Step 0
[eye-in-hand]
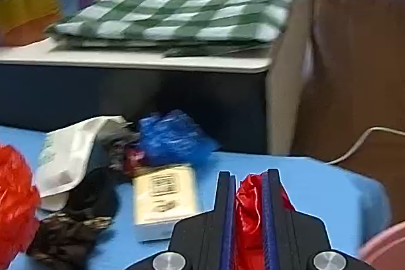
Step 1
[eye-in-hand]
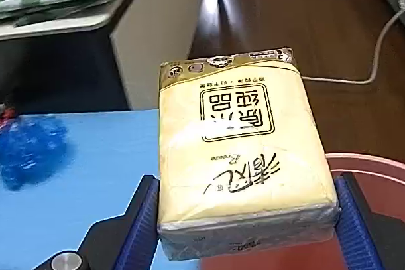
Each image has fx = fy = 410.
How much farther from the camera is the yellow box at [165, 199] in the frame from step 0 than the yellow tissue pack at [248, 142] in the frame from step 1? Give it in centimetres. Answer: 20.4 centimeters
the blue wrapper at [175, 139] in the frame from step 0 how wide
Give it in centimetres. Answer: about 5.1 centimeters
